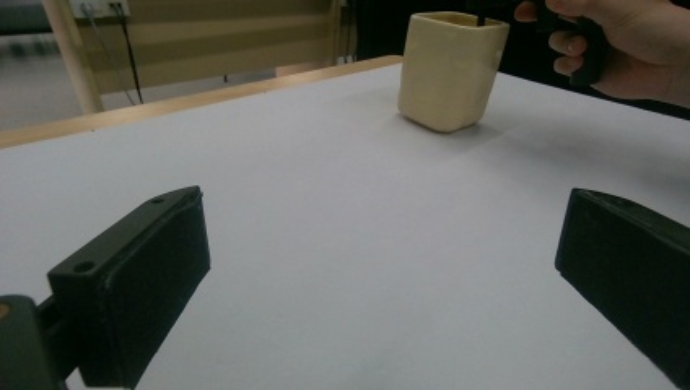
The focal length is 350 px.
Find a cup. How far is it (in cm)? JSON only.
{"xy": [453, 47], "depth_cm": 33.9}
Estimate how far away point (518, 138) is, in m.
0.396
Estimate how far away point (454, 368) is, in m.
0.174
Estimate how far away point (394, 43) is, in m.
1.458
